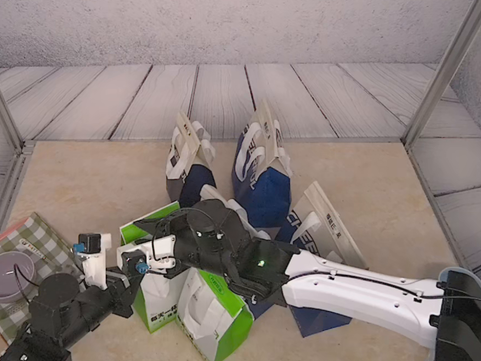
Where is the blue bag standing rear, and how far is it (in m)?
(263, 171), 0.938 m
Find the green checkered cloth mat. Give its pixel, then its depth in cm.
(29, 236), 102.3 cm
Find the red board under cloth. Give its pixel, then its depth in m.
(30, 216), 1.053 m
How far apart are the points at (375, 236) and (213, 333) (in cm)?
55.6
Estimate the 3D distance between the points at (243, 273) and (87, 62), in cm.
74.1
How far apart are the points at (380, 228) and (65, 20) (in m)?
0.923
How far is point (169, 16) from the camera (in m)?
0.984
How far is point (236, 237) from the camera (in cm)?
56.4
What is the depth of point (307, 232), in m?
0.809
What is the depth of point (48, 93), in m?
1.150
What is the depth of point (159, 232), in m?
0.653
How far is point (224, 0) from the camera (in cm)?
95.3
